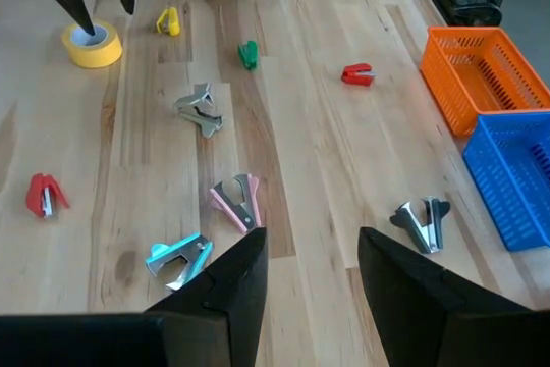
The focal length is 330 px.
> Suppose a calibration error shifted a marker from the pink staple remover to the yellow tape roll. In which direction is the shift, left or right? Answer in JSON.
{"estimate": "left"}
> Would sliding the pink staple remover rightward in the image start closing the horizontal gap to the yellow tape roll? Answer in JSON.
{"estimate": "no"}
